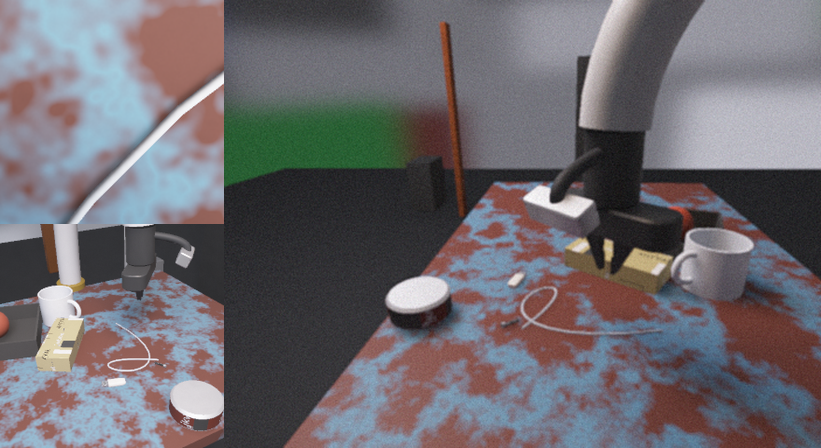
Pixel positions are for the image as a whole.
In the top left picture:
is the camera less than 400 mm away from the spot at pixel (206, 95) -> yes
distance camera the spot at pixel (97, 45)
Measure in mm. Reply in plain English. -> Roughly 188 mm.
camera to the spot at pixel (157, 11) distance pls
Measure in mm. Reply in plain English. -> Roughly 185 mm.
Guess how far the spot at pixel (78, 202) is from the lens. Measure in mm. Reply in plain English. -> Estimated at 209 mm.
